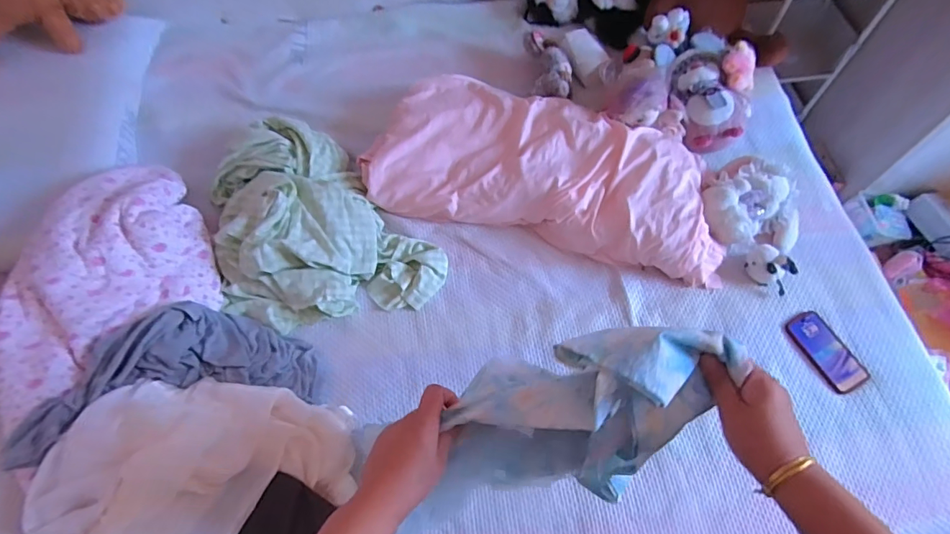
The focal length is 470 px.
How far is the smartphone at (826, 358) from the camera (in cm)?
97.9
